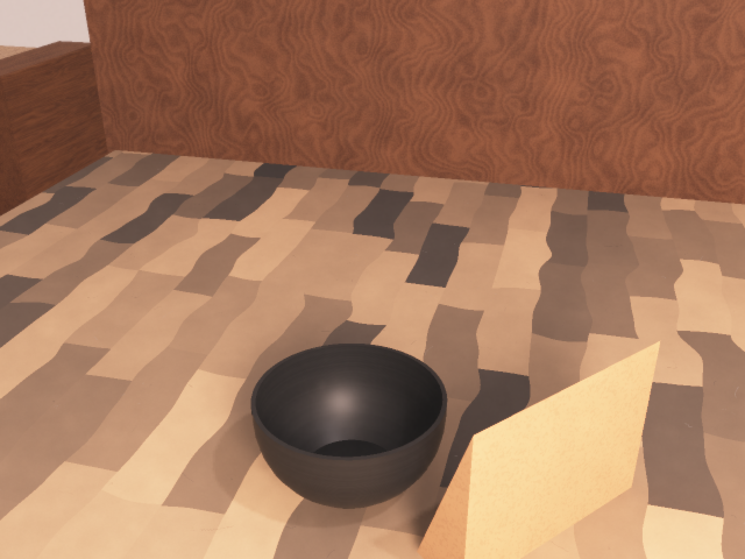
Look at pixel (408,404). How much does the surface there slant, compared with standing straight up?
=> 23°
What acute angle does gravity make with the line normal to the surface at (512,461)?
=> 90°
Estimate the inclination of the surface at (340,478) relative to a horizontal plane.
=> 85°
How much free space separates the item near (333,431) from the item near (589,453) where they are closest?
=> 2.7 cm
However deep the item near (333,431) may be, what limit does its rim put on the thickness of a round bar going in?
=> 10.9 cm
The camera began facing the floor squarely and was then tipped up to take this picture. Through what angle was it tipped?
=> 63°
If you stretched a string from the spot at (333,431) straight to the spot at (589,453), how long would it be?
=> 16.5 cm
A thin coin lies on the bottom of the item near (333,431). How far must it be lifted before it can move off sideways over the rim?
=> 5.7 cm
